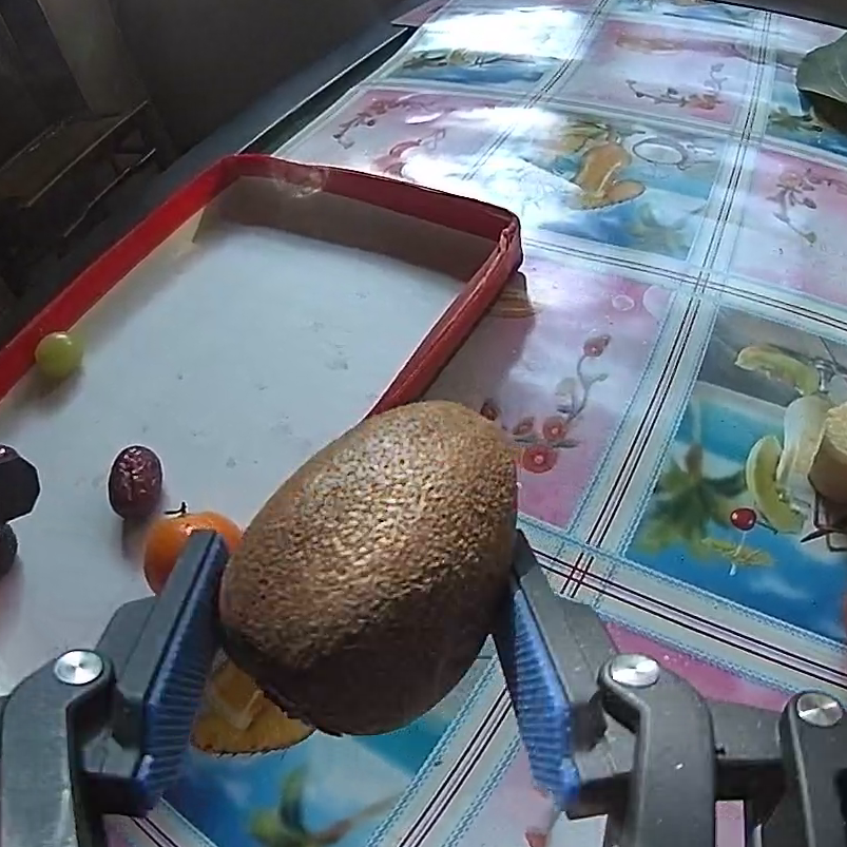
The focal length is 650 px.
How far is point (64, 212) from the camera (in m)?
1.301
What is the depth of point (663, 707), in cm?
6.6
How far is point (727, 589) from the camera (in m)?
0.176
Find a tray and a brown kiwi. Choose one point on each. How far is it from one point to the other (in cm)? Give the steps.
Tray: pixel (286, 301), depth ≈ 31.7 cm
Brown kiwi: pixel (368, 576), depth ≈ 9.2 cm
Offset across the image ≈ 7.7 cm
Depth offset = 31.7 − 9.2 = 22.5 cm
Total distance = √(offset across the image² + depth offset²) = √(7.7² + 22.5²) = 23.8 cm
